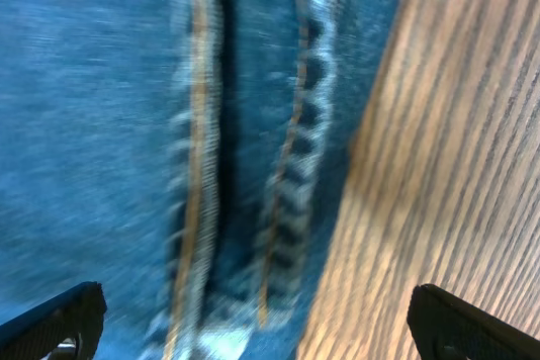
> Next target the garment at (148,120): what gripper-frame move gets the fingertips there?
Left 4.0cm, then up 4.1cm, then forward 4.6cm
